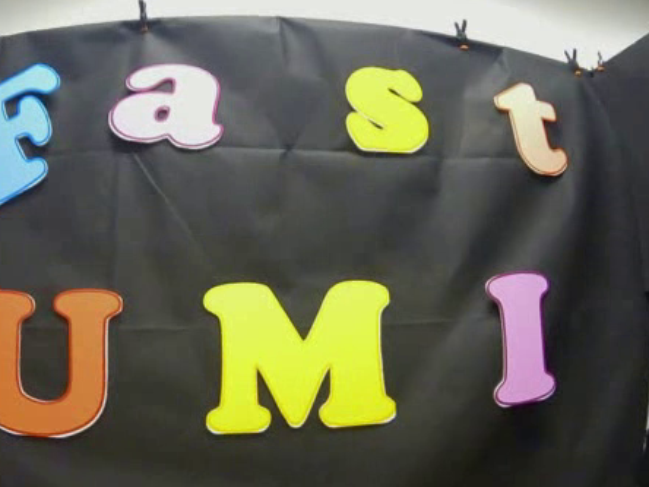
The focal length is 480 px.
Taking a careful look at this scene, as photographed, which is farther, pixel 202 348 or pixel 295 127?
pixel 295 127

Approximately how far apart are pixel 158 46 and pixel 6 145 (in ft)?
1.245

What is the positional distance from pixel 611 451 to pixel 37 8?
182.7cm

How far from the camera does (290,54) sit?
89.3 centimetres

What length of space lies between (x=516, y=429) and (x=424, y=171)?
22.79 inches

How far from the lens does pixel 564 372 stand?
2.746ft

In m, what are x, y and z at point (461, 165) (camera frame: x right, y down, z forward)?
(0.275, -0.179, 0.896)

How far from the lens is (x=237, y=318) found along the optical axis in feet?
2.414

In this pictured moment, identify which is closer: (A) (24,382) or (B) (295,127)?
(A) (24,382)

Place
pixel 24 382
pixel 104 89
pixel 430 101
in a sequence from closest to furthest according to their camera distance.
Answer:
pixel 24 382, pixel 104 89, pixel 430 101

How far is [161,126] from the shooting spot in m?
0.798

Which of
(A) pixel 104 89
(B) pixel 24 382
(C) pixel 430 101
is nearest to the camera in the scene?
(B) pixel 24 382

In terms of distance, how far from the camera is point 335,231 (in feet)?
2.668

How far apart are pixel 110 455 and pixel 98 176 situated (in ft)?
1.788

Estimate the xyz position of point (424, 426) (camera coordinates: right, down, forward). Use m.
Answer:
(0.186, 0.347, 0.740)

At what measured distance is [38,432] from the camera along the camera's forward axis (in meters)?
0.584

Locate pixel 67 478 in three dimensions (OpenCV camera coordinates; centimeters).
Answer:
(-39.7, 42.0, 56.8)

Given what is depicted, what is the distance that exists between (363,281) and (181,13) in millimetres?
790

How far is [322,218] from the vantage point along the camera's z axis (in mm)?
814

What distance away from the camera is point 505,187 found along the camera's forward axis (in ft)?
2.959

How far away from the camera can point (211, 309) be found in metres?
0.730

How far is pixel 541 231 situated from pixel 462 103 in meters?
0.346

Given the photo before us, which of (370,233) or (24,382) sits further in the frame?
(370,233)
